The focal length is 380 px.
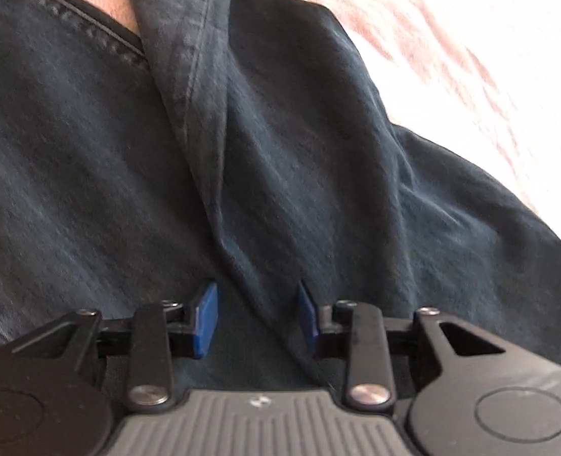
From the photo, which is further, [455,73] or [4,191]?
[455,73]

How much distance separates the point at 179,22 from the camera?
165 millimetres

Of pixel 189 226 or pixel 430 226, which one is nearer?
pixel 189 226

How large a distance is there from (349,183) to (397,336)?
9.3 cm

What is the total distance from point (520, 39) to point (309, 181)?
2.116ft

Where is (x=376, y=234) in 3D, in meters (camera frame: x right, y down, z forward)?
(0.043, 0.003, 0.165)

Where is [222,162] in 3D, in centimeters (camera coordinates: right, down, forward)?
(-2.4, -2.7, 15.2)

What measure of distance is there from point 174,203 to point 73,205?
41 mm

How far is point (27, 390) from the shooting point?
5.5 centimetres

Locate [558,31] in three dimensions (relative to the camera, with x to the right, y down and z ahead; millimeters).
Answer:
(853, -570, 788)

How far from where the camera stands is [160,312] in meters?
0.095

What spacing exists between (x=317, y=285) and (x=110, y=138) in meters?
0.106

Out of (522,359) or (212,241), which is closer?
(522,359)

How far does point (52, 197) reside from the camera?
0.416 feet

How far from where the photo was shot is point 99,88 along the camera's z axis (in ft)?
0.487

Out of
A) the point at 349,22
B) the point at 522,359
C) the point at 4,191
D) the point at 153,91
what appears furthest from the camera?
the point at 349,22

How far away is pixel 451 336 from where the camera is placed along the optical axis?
88 millimetres

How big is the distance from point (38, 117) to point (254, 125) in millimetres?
96

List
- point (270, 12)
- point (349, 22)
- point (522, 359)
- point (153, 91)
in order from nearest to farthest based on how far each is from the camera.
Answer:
point (522, 359)
point (153, 91)
point (270, 12)
point (349, 22)

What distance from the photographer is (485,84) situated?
1.205ft

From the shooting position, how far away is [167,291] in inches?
5.42

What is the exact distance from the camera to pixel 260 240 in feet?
0.501

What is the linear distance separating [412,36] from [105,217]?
342 mm
